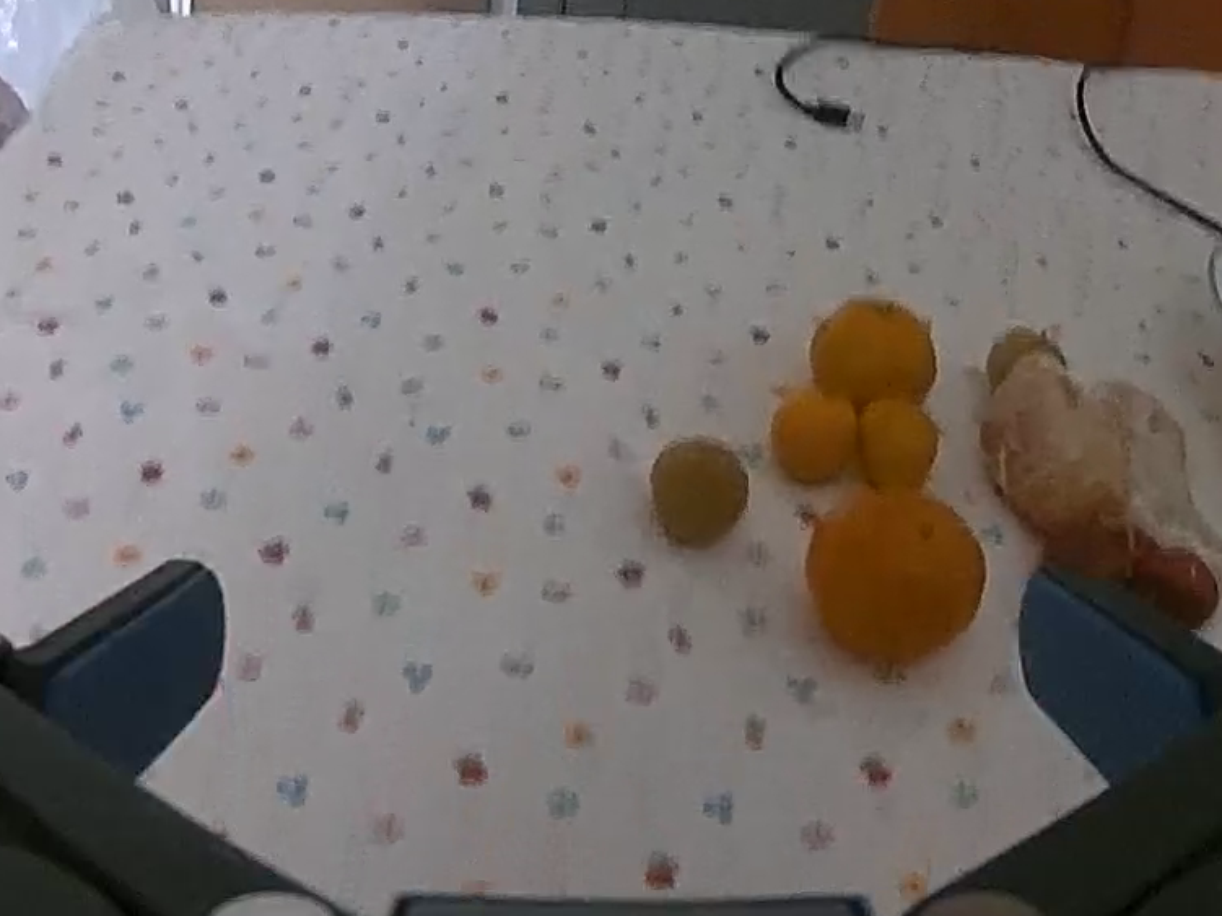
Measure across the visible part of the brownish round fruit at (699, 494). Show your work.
Actual size ≈ 2.8 cm
Edges: (699, 438), (699, 545)
Size in the image = 545 - 438 = 107 px
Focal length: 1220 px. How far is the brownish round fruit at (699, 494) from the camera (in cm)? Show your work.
Distance from the camera = focal length · actual size / size in the image = 1220 · 2.8 / 107 = 31.9 cm
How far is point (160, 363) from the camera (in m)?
0.348
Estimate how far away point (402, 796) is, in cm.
23.6
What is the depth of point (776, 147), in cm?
53.6
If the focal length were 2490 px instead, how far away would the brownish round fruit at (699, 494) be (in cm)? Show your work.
Distance from the camera = focal length · actual size / size in the image = 2490 · 2.8 / 107 = 65.2 cm
